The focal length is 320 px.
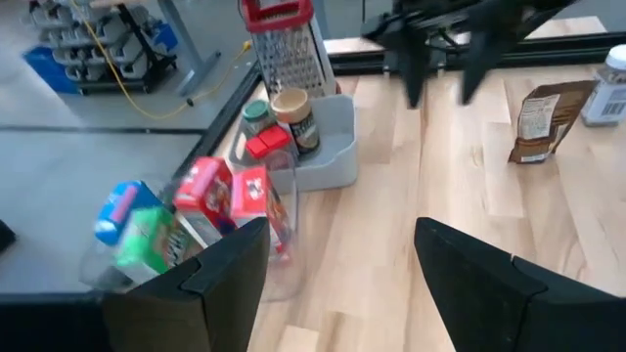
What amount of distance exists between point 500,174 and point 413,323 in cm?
25.2

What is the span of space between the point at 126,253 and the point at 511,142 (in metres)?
0.543

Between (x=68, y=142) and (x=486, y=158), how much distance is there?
3.228 m

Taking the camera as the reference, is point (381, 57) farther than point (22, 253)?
No

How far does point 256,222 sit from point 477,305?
65 millimetres

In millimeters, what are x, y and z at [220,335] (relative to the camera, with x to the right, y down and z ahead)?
(-20, 34, 67)

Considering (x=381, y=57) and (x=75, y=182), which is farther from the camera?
(x=75, y=182)

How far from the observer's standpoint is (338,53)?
2.536 feet

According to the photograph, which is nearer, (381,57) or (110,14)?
(381,57)

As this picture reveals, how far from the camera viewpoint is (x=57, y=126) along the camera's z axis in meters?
2.906

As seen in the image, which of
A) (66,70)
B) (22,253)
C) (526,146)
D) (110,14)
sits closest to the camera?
(526,146)

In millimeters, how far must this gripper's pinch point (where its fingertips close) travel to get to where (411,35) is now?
271

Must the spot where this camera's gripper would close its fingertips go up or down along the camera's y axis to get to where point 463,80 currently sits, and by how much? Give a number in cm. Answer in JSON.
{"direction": "up", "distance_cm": 10.4}

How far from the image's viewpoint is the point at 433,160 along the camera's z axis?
1.627ft

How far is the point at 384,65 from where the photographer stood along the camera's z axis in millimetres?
671

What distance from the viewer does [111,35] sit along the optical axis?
8.702 feet

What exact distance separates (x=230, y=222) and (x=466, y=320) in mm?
389

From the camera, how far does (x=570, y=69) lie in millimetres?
571

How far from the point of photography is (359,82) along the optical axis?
690 mm

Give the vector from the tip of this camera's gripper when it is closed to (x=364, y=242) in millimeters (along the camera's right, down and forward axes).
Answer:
(55, 67, 316)

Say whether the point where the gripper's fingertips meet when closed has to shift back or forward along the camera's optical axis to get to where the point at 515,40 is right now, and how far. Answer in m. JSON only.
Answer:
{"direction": "forward", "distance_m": 0.158}

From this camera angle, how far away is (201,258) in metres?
0.075

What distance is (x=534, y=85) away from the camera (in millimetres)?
564

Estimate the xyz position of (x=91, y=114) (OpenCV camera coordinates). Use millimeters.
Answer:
(-2094, -601, 2928)

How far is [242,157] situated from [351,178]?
6.73 inches

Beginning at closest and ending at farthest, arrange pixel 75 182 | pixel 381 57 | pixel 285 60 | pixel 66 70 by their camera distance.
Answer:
pixel 285 60, pixel 381 57, pixel 75 182, pixel 66 70

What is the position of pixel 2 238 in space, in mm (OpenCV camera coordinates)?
(-1893, 356, 1898)
